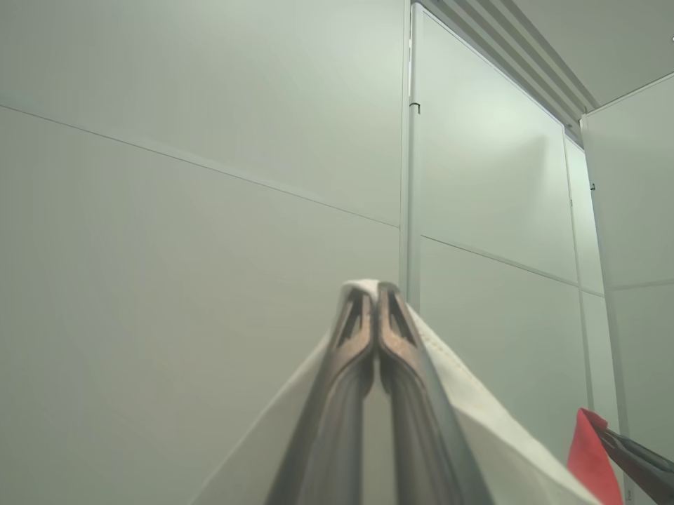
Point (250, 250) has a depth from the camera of 53 centimetres.
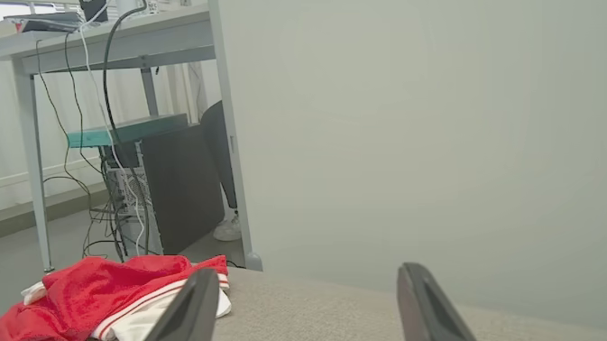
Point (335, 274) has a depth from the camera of 87 centimetres.
